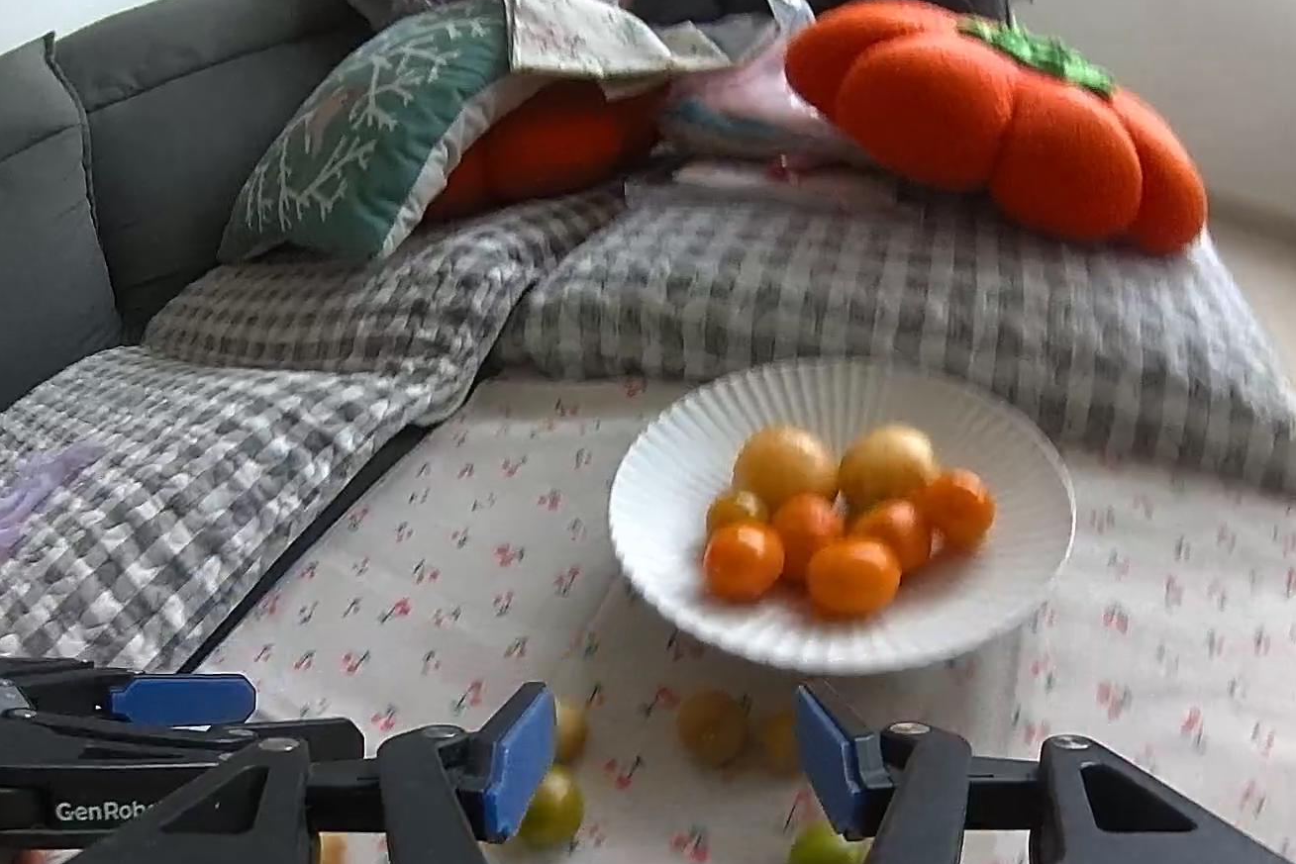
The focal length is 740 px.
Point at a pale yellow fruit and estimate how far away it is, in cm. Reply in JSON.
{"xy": [781, 464], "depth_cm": 33.6}
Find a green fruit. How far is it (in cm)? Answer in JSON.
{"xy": [556, 808], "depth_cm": 24.8}
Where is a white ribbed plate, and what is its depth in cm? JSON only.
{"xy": [952, 607], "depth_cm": 28.3}
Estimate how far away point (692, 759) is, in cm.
28.0
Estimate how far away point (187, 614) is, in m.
0.339
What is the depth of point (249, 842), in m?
0.061
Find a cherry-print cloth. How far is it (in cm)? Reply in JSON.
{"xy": [1271, 656], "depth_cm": 26.3}
